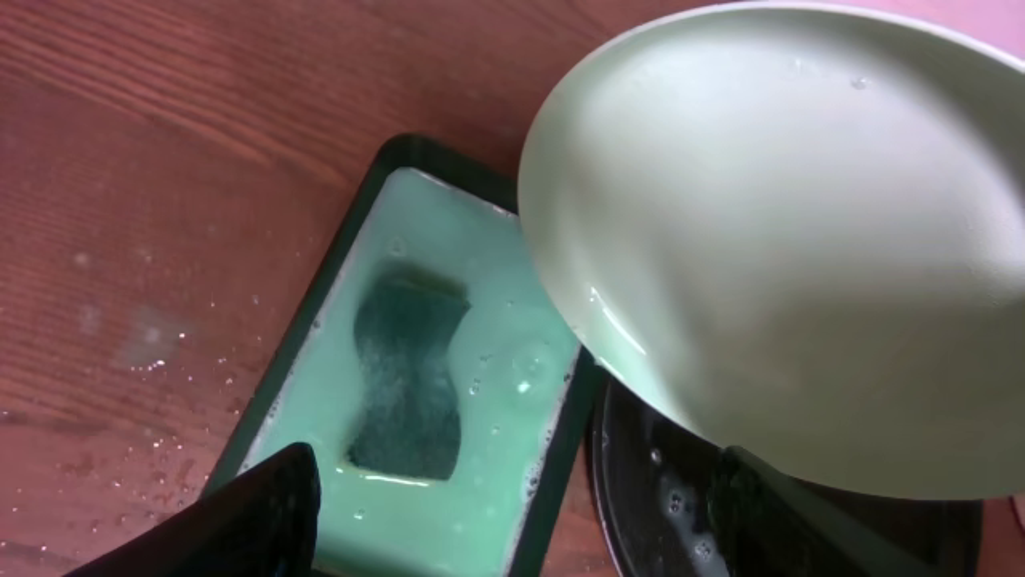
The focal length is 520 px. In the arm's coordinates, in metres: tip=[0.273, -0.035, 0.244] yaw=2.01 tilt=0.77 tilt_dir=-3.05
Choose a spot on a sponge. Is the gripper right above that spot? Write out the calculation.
Sponge: pixel (401, 377)
Where the gripper would land: (392, 440)
Error right in the image ≈ 0.002 m
Error up in the image ≈ 0.038 m
Image right, in the arm's axes = (cos(yaw), sin(yaw)) = (cos(2.01), sin(2.01)) = (-0.425, 0.905)
Image up, in the arm's axes = (-sin(yaw), cos(yaw)) = (-0.905, -0.425)
Move = error right × image right + error up × image up = 0.002 × (-0.425, 0.905) + 0.038 × (-0.905, -0.425) = (-0.035, -0.014) m
New position = tip + move = (0.273, -0.035) + (-0.035, -0.014) = (0.238, -0.049) m
Length of the move = √((-0.035)² + (-0.014)²) = 0.038 m
Lined up (within 0.02 m)? 0.038 ≥ 0.02, so no
